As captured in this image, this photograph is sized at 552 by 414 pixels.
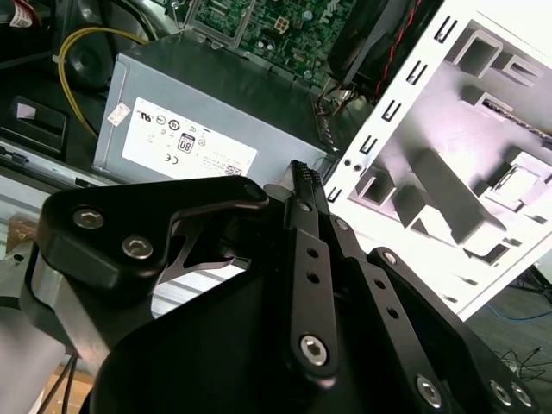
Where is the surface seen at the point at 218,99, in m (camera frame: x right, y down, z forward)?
(-0.033, -0.061, 0.198)

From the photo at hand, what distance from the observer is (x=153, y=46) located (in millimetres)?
223

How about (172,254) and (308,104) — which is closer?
(172,254)

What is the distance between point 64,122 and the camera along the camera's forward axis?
0.210 metres

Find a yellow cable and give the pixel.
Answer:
(63, 66)

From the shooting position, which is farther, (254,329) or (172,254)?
(172,254)

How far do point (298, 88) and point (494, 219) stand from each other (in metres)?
0.205

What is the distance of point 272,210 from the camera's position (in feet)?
0.397

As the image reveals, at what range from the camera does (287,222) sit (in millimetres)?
108

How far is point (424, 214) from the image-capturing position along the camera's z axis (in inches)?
16.22

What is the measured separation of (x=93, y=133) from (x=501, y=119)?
0.369 metres

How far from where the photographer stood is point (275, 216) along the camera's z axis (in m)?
0.120

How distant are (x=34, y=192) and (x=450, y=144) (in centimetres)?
49.9

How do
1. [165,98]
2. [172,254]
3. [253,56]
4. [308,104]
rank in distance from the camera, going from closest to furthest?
[172,254]
[165,98]
[308,104]
[253,56]

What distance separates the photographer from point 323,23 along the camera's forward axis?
0.979ft

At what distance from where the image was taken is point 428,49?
0.165 metres

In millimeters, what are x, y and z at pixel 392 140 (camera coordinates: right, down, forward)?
(126, -70, 367)
